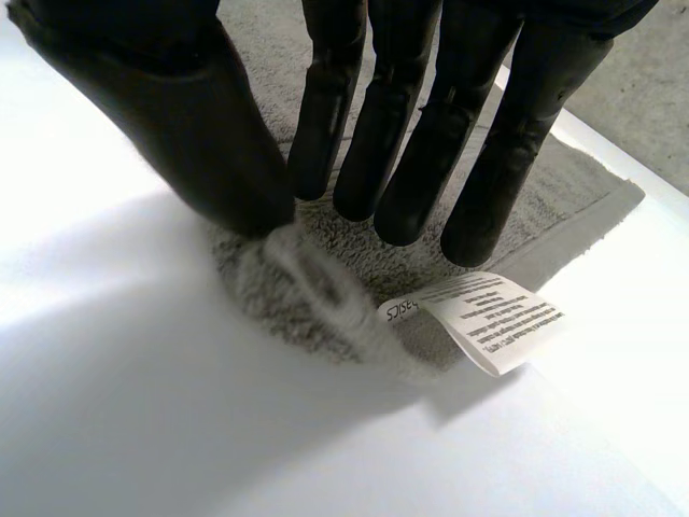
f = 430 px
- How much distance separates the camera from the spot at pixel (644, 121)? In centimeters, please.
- 54.1 cm
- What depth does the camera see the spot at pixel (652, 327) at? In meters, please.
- 0.205 m
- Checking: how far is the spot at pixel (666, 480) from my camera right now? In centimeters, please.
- 13.5 cm
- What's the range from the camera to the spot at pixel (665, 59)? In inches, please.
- 20.2 in
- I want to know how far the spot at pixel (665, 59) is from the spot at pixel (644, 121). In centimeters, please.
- 7.2 cm
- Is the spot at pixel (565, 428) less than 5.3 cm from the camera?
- No
